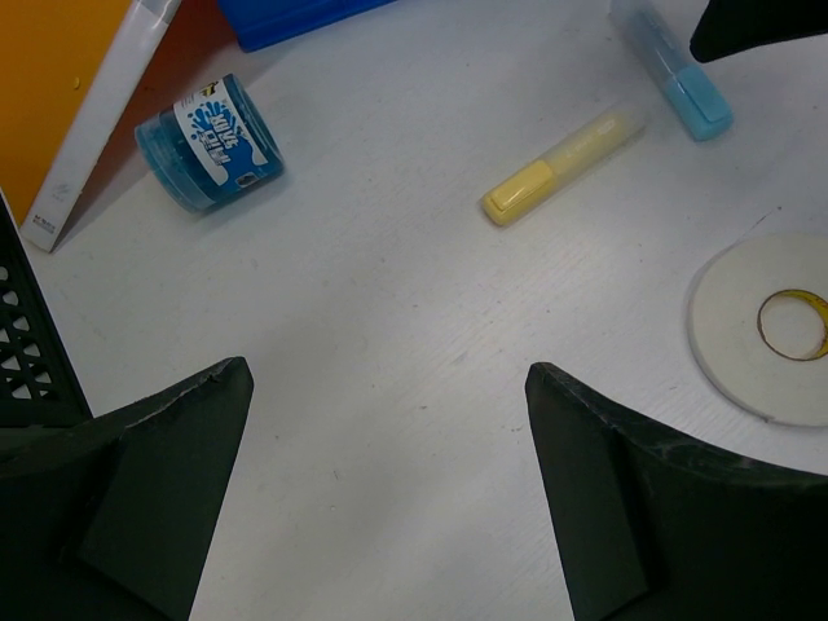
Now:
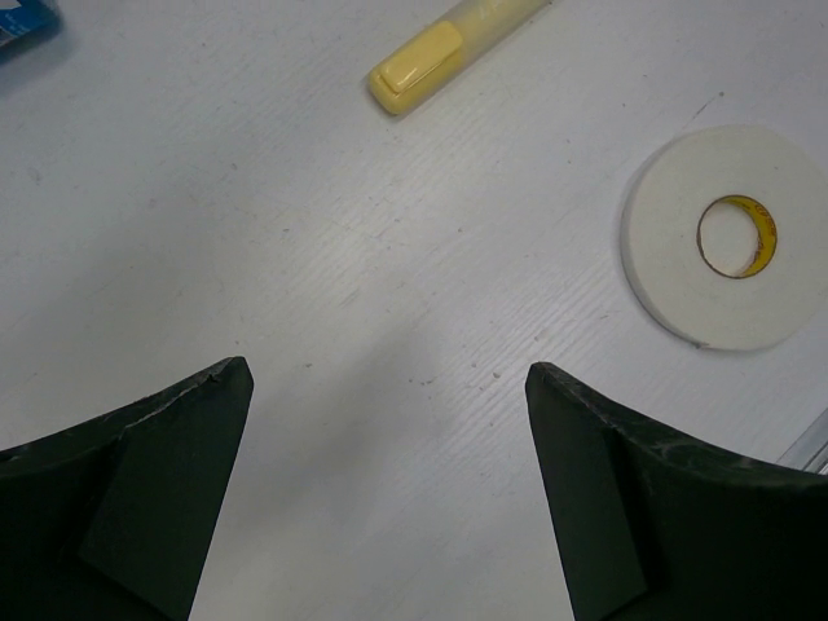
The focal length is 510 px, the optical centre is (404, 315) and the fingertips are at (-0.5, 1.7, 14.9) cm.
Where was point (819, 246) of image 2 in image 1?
out of view
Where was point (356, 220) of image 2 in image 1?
[468, 300]
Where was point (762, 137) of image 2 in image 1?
[818, 242]
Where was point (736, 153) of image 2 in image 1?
[793, 254]
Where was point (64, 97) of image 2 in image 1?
[279, 214]
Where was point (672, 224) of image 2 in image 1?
[733, 312]
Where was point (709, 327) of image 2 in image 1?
[774, 403]
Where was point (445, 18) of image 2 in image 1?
[540, 158]
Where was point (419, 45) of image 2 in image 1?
[521, 177]
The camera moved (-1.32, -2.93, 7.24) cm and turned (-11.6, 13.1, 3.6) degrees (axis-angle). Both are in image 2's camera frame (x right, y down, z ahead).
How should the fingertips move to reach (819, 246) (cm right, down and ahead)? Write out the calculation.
In image 1: out of view, so can't triangulate
Estimated depth: about 25.1 cm
Right of the camera: about 20.8 cm
Down from the camera: about -3.5 cm
Offset = (right, down, depth) - fingertips = (20.8, -3.5, 25.1) - (-0.5, 1.7, 14.9) = (21.3, -5.2, 10.2) cm
Between the fingers? no
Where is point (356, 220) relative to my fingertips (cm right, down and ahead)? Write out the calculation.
In image 1: (468, 300)
Lens distortion: small
With the camera's turn undone = (468, 300) rotated by (11.6, -13.1, -3.6) degrees = (346, 194)
Disparity in y = 194 - 220 = -26 px
Pixels from centre = 194 - 315 = -121 px
Depth = (focal length * move down - pixels from centre * move ahead) / disparity = (510 * (-2.93) - (-121) * 7.24) / (-26) = (-1494.3 - (-876.04)) / (-26) = -618.26 / (-26) = 23.8 cm
Right of the camera = (x - centre x) * depth / focal length = (356 - 404) * 23.8 / 510 = -2.2 cm
Down from the camera = (y - centre y) * depth / focal length = (220 - 315) * 23.8 / 510 = -4.4 cm
Offset = (right, down, depth) - fingertips = (-2.2, -4.4, 23.8) - (-0.5, 1.7, 14.9) = (-1.7, -6.1, 8.9) cm
Between the fingers? no
